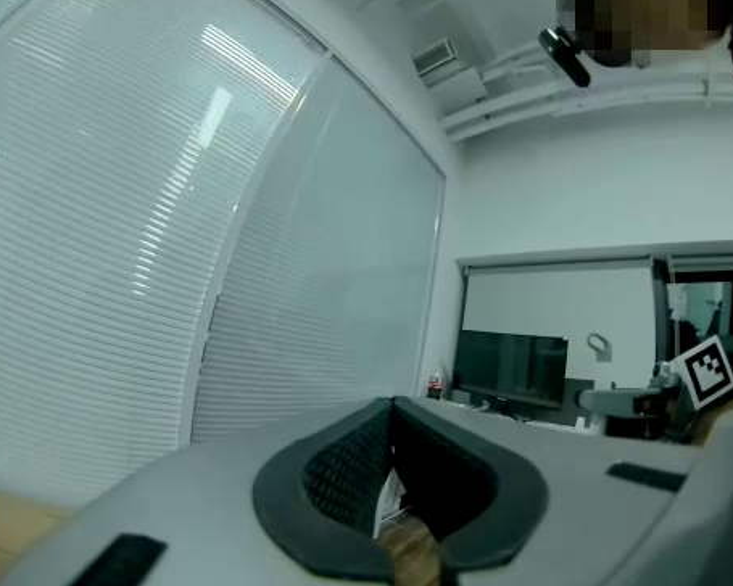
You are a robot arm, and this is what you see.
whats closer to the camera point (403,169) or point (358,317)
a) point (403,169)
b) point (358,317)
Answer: b
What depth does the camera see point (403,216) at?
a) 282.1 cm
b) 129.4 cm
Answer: b
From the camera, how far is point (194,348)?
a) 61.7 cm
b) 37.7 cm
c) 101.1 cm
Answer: a
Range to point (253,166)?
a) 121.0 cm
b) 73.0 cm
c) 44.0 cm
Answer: b
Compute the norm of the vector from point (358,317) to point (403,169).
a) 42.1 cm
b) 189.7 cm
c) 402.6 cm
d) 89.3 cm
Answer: d
